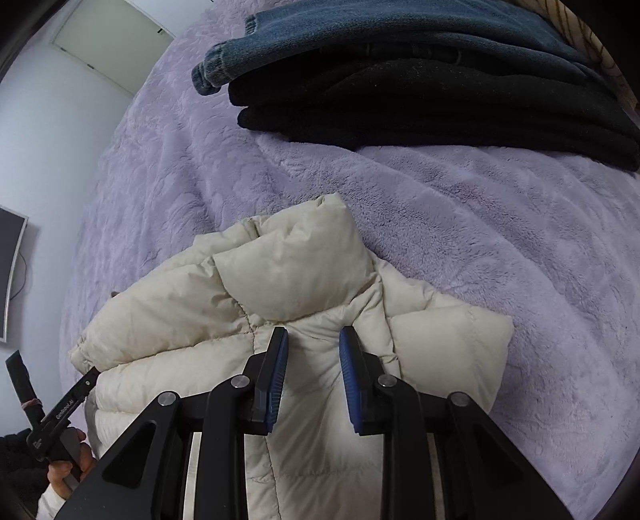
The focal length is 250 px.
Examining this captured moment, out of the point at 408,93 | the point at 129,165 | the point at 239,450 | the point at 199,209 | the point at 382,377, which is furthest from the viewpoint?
the point at 129,165

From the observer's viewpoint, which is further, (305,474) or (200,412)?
(305,474)

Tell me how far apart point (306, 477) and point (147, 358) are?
127mm

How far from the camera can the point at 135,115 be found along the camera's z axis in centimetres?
40.3

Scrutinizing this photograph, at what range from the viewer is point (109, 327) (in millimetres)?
126

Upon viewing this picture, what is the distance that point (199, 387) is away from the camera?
0.371 feet

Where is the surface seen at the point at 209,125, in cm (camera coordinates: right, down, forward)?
(-13.0, -18.1, 24.5)

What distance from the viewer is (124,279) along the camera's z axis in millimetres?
236

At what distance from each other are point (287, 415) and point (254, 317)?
55 millimetres

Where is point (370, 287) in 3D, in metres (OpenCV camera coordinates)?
(0.027, 0.008, 0.115)

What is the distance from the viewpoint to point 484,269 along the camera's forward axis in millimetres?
101

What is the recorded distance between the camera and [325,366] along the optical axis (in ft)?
0.363

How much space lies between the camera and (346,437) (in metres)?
0.090

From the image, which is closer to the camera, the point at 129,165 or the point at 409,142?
the point at 409,142

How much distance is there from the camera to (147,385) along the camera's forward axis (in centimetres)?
12.0

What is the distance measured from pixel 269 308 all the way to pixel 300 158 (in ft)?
0.383

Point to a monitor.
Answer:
(10, 272)
